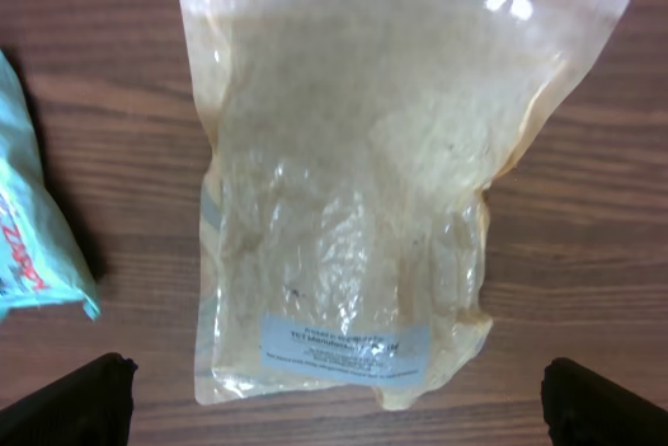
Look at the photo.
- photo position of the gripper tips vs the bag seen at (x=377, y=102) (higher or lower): lower
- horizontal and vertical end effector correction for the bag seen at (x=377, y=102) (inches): right 0.5; up 1.8
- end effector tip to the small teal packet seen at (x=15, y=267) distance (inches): 6.4
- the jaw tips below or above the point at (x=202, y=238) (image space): below
